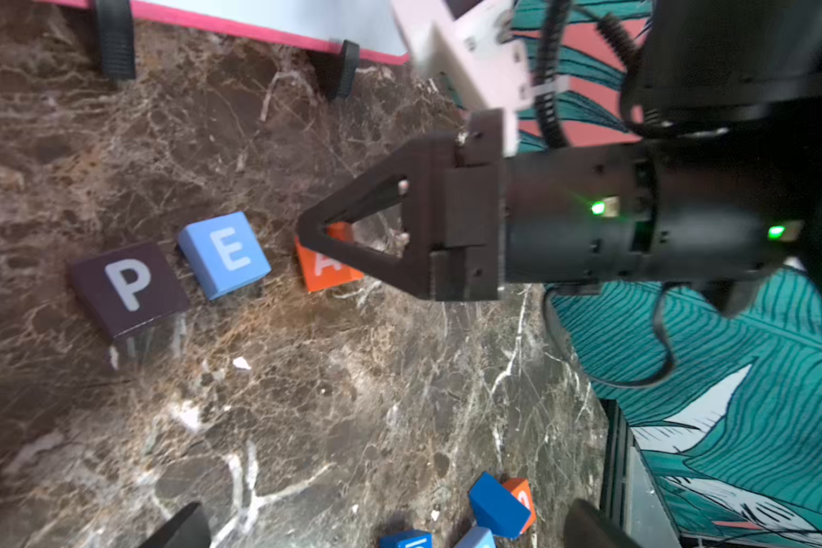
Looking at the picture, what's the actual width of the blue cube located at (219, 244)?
The breadth of the blue cube located at (219, 244) is about 3.1 cm.
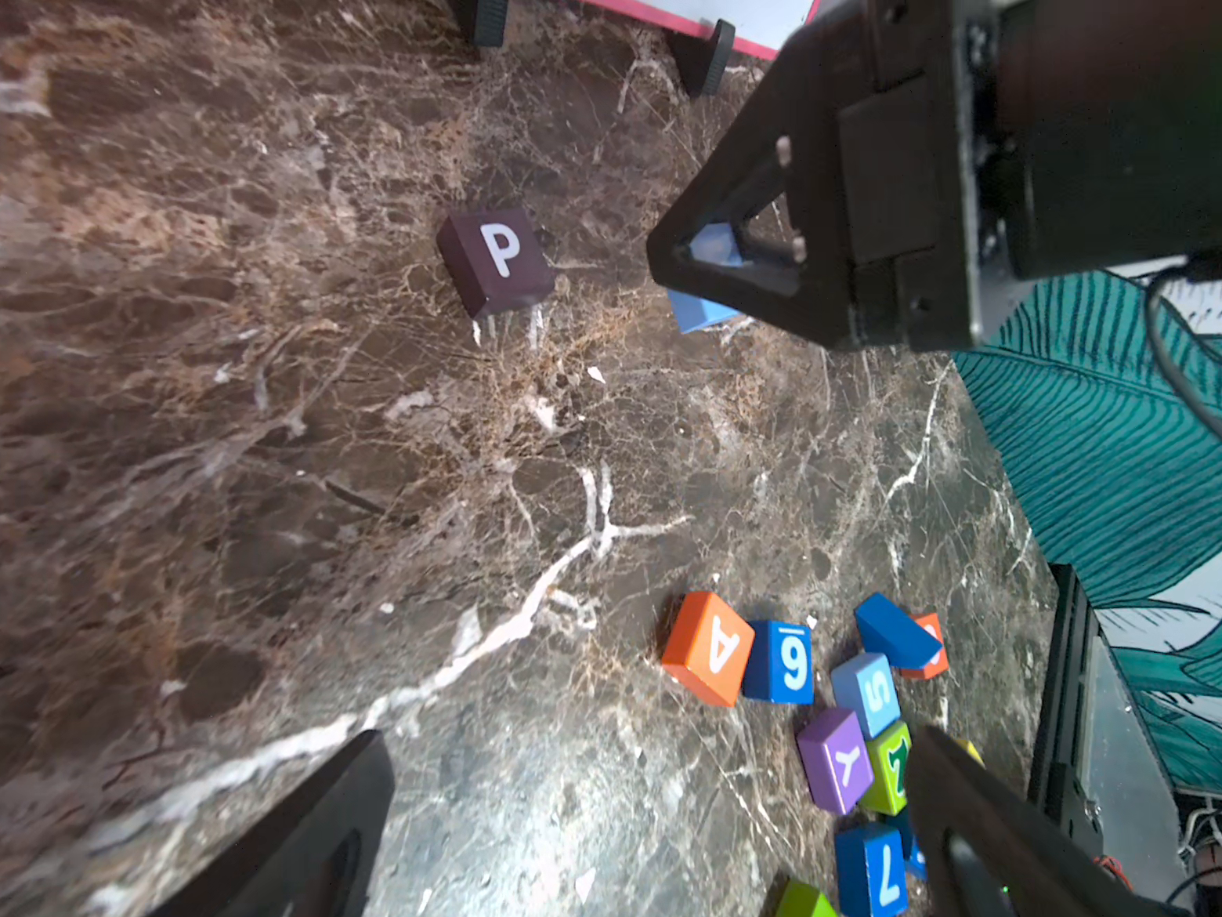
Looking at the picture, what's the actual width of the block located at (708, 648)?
The breadth of the block located at (708, 648) is about 3.3 cm.
